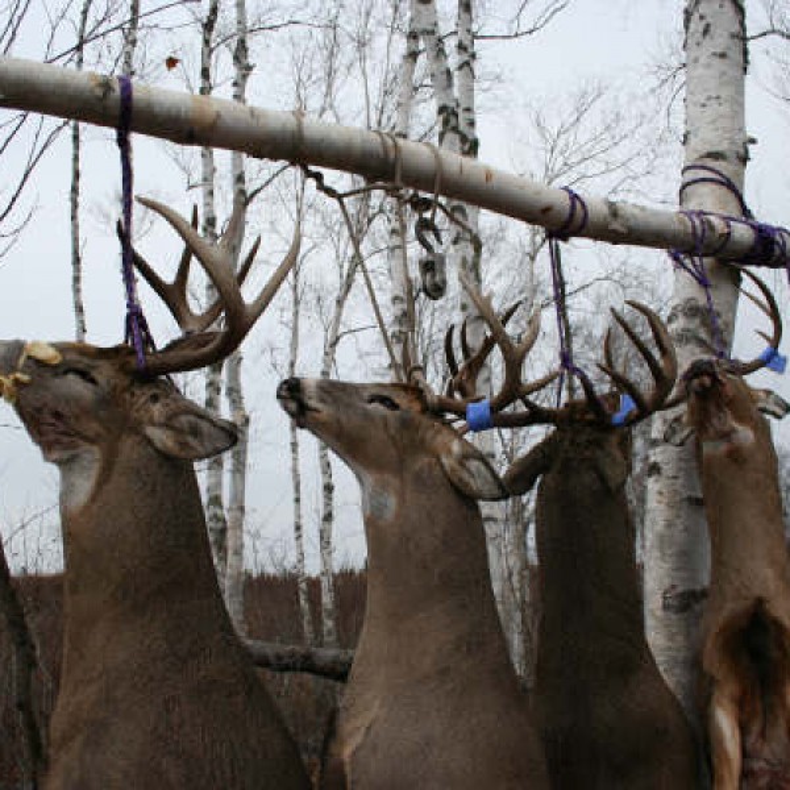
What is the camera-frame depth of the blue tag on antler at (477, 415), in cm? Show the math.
Opposite edges: (479, 400), (479, 431)
Actual size across the view ≈ 7.6 cm
Size in the image = 431 - 400 = 31 px
Focal length ≈ 970 px
Depth = focal length * actual size / size in the image = 970 * 7.6 / 31 = 237.8 cm
